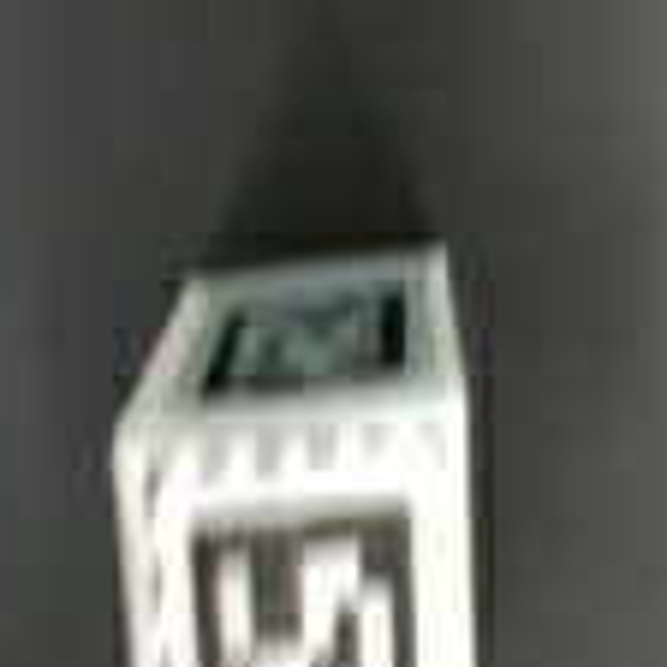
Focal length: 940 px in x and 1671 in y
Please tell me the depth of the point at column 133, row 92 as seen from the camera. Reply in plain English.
Looks like 11.0 cm.
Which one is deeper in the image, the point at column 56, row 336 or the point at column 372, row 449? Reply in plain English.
The point at column 56, row 336, I'd say.
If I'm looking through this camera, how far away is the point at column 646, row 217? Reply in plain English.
Its depth is about 10.8 cm.
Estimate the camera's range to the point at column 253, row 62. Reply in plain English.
Looks like 10.8 cm.
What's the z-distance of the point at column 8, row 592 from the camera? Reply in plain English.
11.9 cm from the camera.
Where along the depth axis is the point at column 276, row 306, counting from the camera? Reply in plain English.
Maybe 10.3 cm.
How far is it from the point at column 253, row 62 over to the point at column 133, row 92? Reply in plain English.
Approximately 1.4 cm.
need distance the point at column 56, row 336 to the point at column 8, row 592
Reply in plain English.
Straight line: 2.0 cm.
